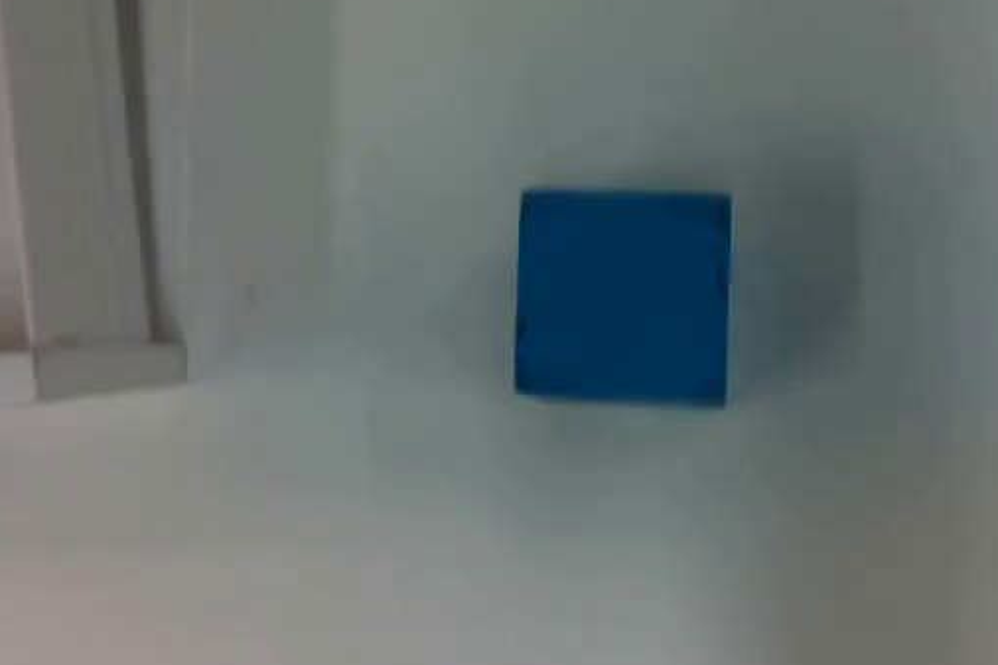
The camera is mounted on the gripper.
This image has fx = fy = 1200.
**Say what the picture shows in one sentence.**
A blue, square-looking block sits on a plain pale surface, with part of a whitish-grey structure at the left edge.

**From this photo, how wide is the blue block at (624, 296)?**
0.049 m

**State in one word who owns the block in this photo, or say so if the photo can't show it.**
Unknown

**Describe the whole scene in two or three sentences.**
A single blue block with a square face rests on a smooth, pale grey-white surface, with soft shadows around it. At the upper left, part of a whitish-grey structure with straight edges comes into view. The rest of the surface looks mostly bare, and the image is dim and slightly blurry.

